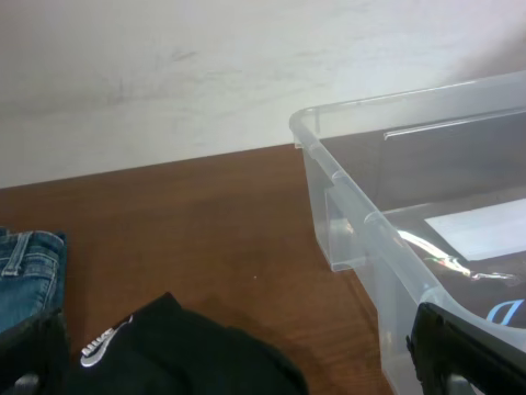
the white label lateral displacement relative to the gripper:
Right: 269 mm
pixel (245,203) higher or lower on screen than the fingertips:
Higher
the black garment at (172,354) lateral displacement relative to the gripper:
Left: 47 mm
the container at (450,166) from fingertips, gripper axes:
Right: 224 mm, down: 64 mm and forward: 288 mm
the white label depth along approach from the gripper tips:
233 mm
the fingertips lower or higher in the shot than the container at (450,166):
Lower
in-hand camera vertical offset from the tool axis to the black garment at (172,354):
Down: 126 mm
